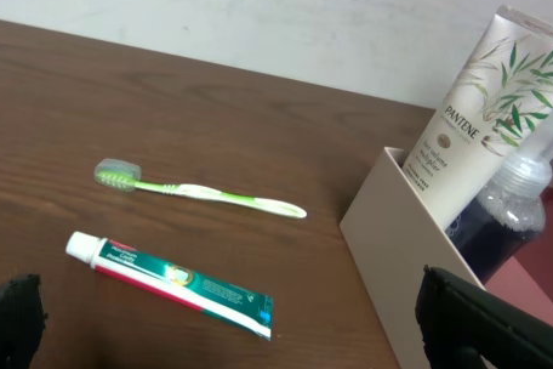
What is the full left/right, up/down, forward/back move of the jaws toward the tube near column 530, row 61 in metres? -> Roughly 0.174 metres to the right, 0.022 metres up and 0.150 metres forward.
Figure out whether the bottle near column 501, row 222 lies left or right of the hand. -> Looks like right.
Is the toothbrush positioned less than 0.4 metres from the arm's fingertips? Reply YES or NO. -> YES
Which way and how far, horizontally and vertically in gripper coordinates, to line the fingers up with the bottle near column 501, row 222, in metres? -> The sideways and vertical offset from the gripper's axis to the bottle near column 501, row 222 is 0.182 metres to the right and 0.081 metres down.
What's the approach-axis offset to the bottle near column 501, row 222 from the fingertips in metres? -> 0.139 metres along the approach axis.
